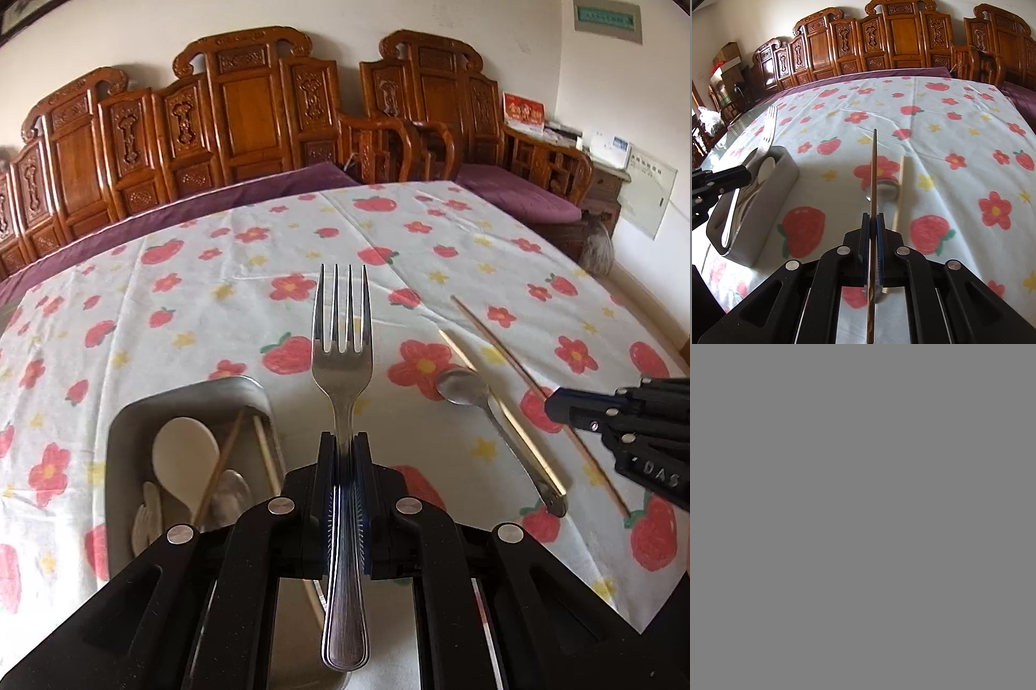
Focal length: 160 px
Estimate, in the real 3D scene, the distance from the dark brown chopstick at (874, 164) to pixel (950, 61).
118.8 centimetres
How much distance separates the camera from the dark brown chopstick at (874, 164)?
15.5 centimetres
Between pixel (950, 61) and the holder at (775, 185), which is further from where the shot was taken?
pixel (950, 61)
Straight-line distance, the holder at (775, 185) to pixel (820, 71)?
134.6 centimetres
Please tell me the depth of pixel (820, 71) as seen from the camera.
120.0 centimetres
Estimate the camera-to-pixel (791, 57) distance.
117.0 centimetres
